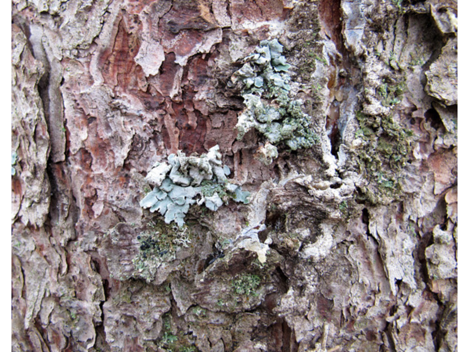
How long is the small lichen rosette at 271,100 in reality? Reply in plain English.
About 5.0 cm.
